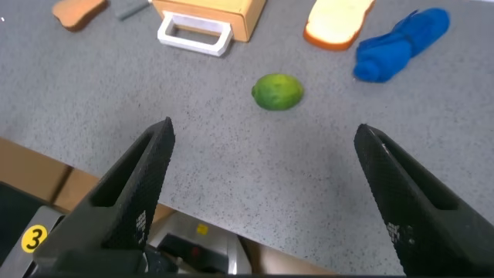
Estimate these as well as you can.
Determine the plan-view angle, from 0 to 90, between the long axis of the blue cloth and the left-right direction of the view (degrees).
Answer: 32 deg.
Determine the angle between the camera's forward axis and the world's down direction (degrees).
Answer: 20 deg.
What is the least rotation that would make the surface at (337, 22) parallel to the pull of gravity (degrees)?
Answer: 90 deg.
